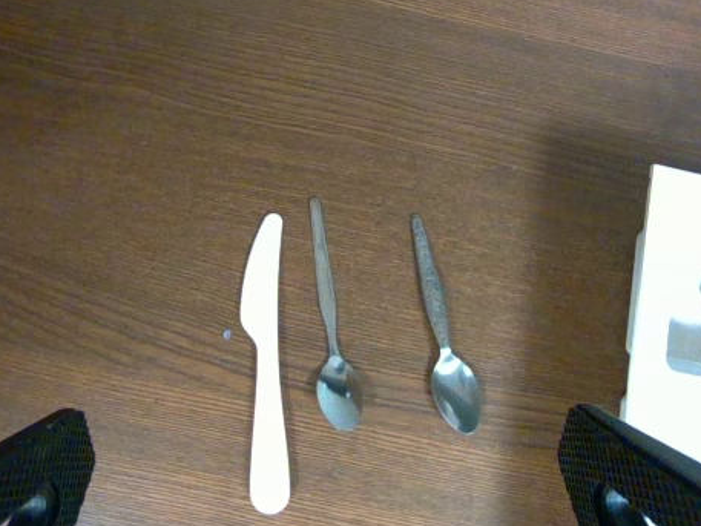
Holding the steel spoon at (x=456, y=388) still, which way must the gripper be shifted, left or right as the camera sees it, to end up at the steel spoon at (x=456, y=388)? right
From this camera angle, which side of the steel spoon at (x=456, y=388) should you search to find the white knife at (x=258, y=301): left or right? left
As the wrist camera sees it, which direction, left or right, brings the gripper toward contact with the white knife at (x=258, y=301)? left
